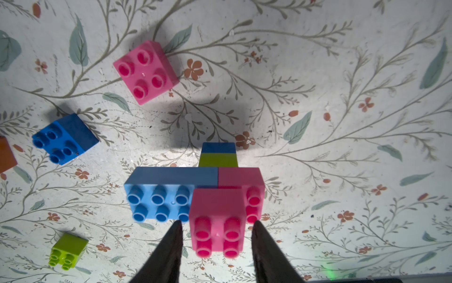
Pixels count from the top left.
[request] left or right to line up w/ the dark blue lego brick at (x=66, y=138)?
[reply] left
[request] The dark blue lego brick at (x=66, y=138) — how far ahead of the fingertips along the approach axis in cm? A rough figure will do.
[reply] 6 cm
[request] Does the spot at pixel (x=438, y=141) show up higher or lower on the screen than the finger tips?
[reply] higher
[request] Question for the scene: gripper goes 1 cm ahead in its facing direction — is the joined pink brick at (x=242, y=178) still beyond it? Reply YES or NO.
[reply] YES
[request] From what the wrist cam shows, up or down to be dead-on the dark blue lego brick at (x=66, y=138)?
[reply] up
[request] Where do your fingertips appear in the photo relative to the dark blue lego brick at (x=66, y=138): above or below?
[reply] below
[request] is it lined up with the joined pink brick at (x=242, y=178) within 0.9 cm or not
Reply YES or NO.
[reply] NO
